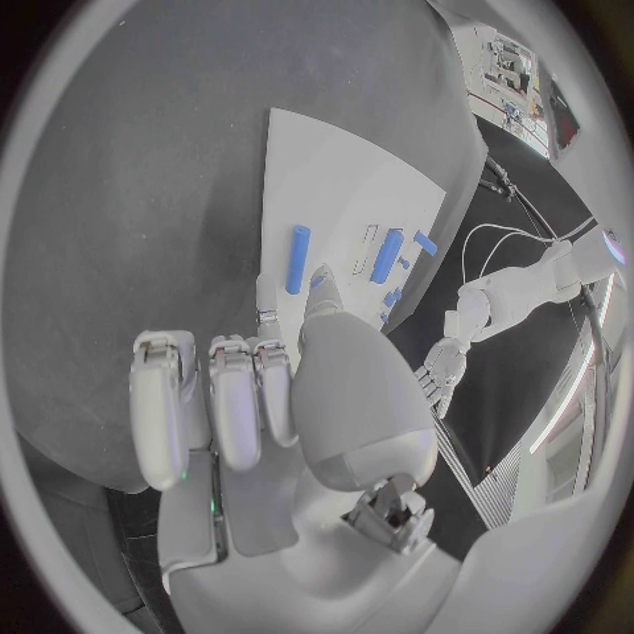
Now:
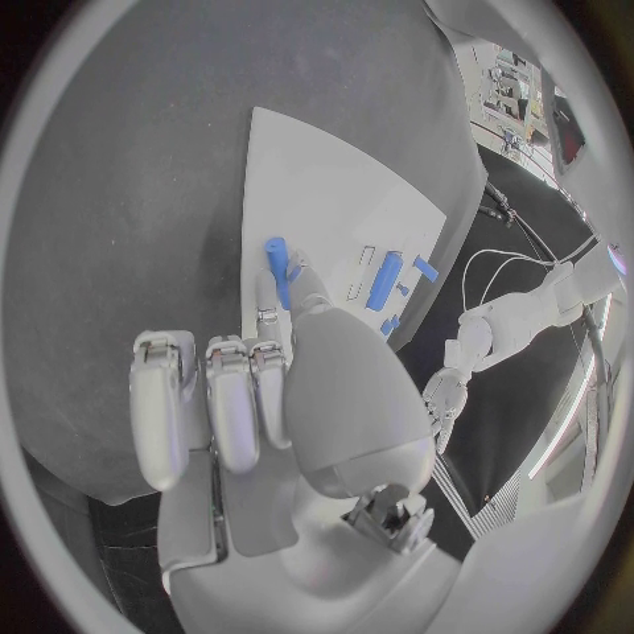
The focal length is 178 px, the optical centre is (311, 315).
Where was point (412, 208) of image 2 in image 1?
[412, 187]
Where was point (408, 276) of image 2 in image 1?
[409, 251]
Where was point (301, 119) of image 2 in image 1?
[311, 115]
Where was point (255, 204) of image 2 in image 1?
[272, 195]
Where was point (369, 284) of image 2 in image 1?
[372, 260]
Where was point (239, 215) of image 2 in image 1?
[258, 206]
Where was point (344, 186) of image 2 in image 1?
[349, 173]
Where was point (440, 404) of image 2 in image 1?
[441, 373]
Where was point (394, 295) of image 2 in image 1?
[396, 268]
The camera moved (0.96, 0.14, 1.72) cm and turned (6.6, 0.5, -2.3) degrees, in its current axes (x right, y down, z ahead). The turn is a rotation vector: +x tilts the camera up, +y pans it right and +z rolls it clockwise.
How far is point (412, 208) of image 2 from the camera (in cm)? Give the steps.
In image 1: (412, 187)
Lens distortion: too large to triangulate
Depth by eye ≈ 19.6 cm
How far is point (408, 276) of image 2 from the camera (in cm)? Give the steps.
In image 1: (409, 251)
Lens distortion: too large to triangulate
Depth by eye ≈ 29.6 cm
